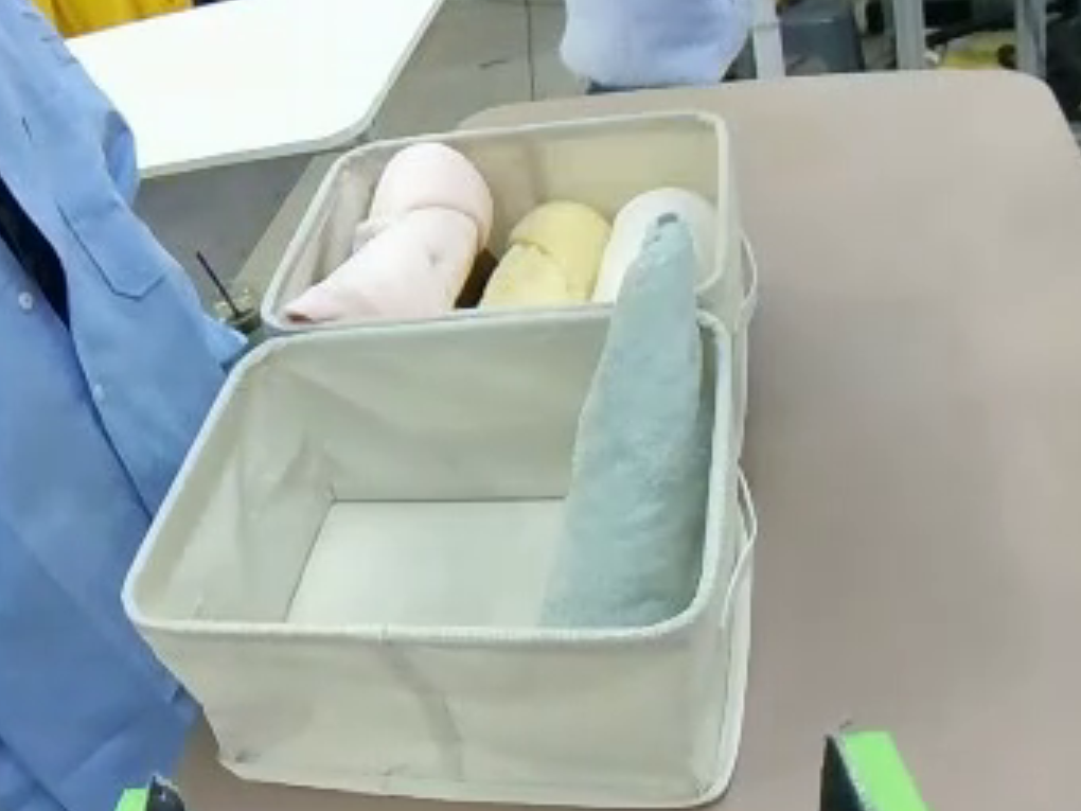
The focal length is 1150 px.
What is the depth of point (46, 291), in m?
0.721
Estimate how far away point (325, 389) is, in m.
0.688
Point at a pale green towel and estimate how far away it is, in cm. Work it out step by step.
Pixel: (631, 542)
Edge pixels: (581, 416), (706, 442)
Span in pixels = sqrt((706 - 581)^2 + (442 - 416)^2) = 128 px
Actual span: about 6.2 cm
Depth = focal length * actual span / span in pixels = 1150 * 6.2 / 128 = 55.7 cm
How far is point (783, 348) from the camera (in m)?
0.757
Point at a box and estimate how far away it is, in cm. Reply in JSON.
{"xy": [341, 570], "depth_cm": 71.0}
